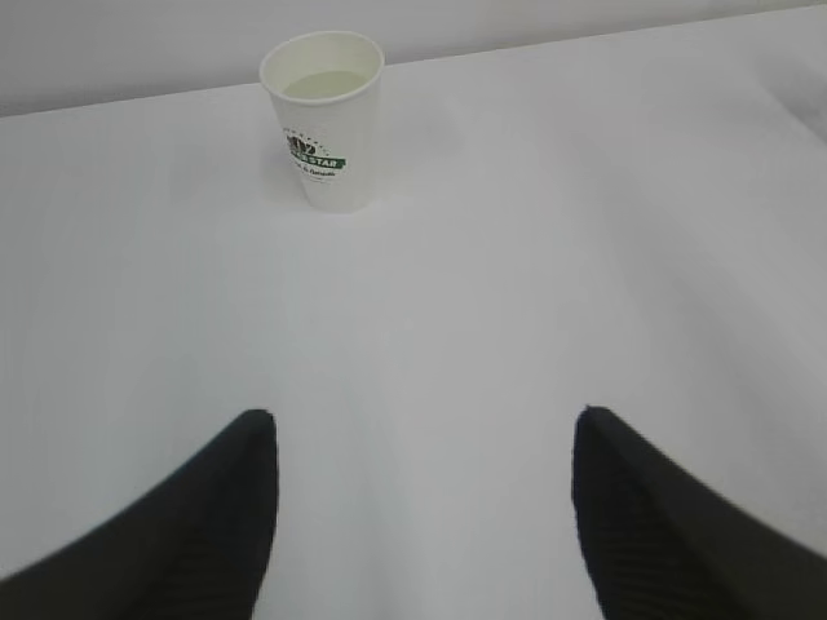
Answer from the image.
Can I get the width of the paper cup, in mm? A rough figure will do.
about 70 mm
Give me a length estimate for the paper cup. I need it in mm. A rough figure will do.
about 132 mm
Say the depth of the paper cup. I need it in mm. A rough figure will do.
about 427 mm
